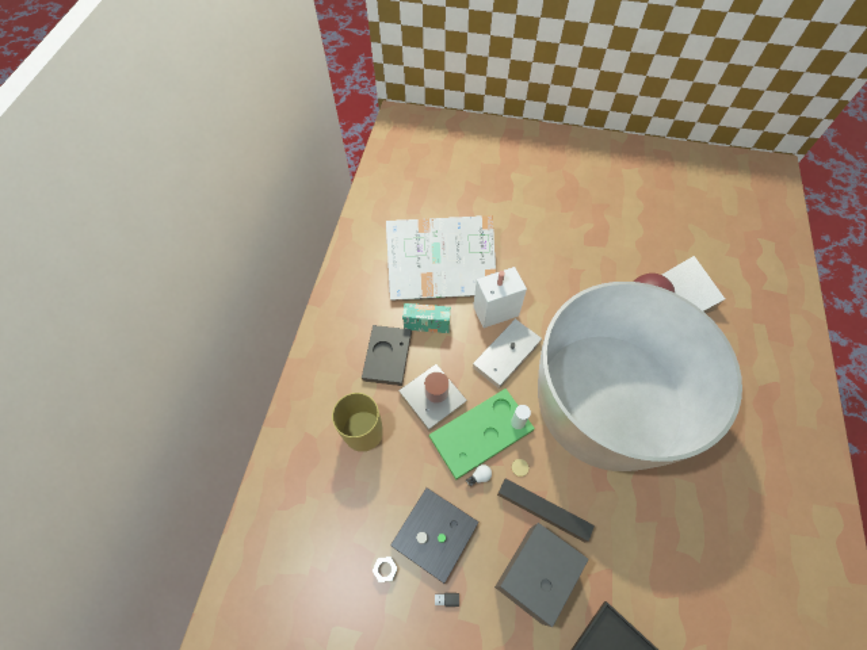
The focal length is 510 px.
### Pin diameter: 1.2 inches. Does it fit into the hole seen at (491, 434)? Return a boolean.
False

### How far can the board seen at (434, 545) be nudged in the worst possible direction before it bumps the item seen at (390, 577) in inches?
0.4

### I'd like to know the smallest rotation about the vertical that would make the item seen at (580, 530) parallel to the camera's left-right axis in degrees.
28

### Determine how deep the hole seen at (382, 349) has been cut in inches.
0.3

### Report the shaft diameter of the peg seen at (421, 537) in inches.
0.5

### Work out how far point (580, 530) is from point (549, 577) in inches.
3.5

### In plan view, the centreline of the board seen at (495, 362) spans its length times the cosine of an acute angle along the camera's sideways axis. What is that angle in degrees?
48

